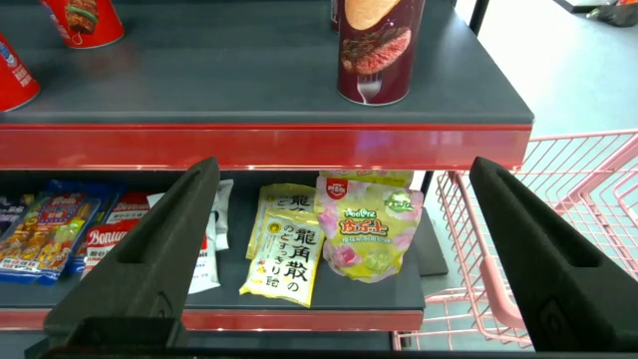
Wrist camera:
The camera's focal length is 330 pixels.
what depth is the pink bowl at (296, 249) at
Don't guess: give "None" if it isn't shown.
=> None
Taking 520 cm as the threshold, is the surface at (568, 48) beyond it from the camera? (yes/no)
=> no
